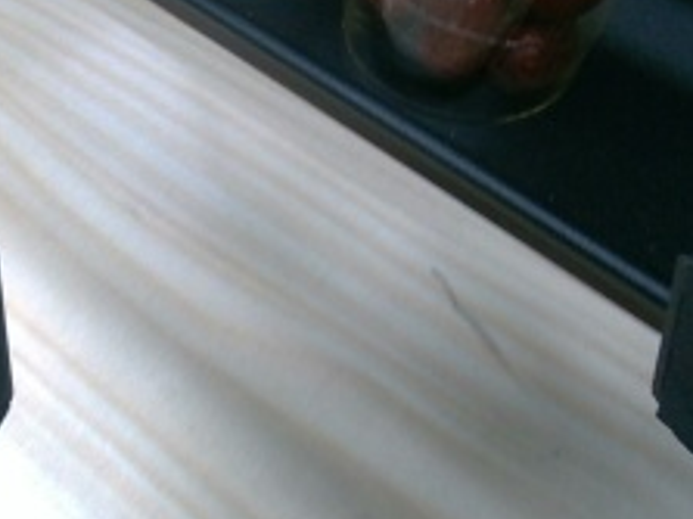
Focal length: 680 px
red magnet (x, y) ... Not visible.
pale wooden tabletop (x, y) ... x=125, y=275
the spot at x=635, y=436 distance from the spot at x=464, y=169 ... 7.0 cm.
